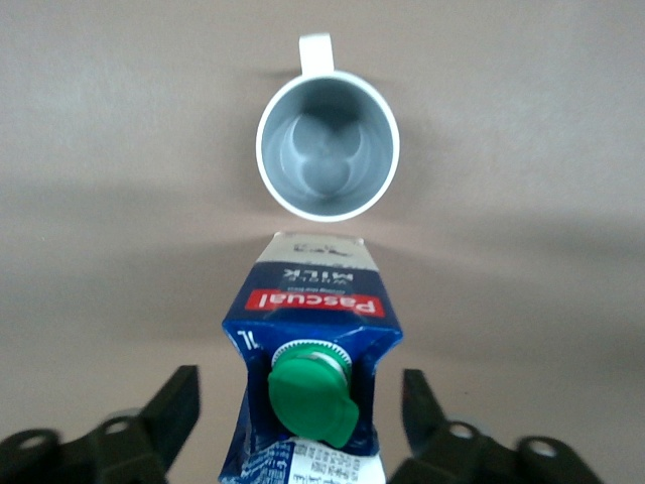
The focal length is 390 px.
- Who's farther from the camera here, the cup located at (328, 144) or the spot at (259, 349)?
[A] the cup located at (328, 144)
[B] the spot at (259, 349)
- A
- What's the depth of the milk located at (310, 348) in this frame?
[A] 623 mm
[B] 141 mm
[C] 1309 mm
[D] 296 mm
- B
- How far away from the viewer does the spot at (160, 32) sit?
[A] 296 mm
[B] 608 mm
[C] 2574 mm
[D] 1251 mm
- A
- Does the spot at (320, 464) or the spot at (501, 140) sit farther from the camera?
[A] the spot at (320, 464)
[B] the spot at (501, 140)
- B
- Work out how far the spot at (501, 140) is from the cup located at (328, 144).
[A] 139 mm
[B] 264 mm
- A
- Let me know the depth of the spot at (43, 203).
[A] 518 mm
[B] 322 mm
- B
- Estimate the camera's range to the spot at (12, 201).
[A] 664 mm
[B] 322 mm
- B
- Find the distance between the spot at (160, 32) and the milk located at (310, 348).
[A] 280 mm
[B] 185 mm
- A
